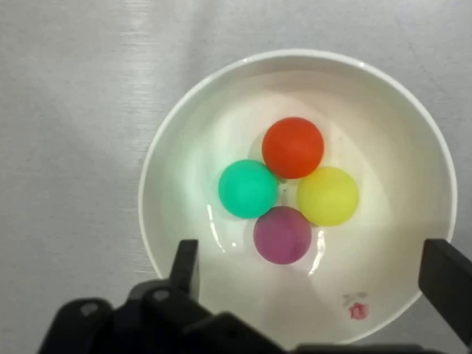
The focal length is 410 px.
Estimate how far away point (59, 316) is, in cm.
10.6
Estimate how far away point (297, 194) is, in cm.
26.9
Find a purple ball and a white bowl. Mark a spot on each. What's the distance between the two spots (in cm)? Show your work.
Purple ball: at (281, 236), depth ≈ 26.9 cm
White bowl: at (390, 267), depth ≈ 25.0 cm
Difference across the image ≈ 6.6 cm
Depth difference = 26.9 - 25.0 = 1.9 cm
Straight-line distance = sqrt(difference across the image^2 + depth difference^2) = sqrt(6.6^2 + 1.9^2) = 6.9 cm
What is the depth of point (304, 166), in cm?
25.5
